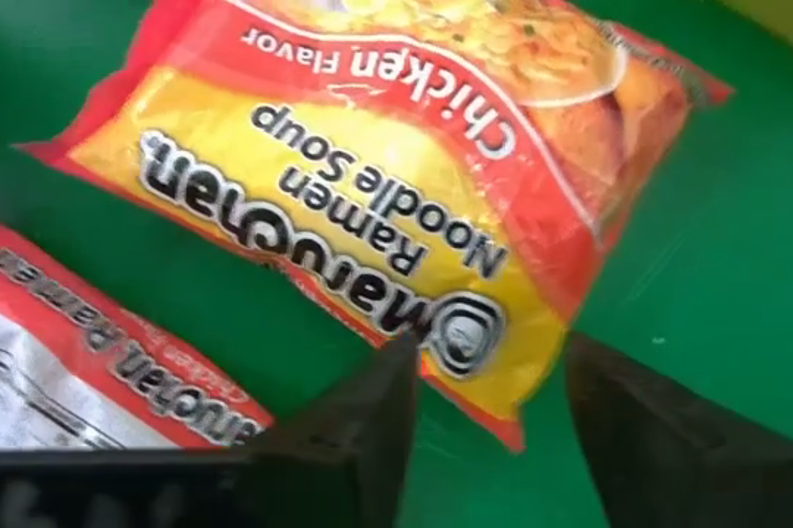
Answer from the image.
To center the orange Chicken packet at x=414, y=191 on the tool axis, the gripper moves 1.8cm left and 3.5cm up.
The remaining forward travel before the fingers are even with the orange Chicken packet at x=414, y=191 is 1.2cm.
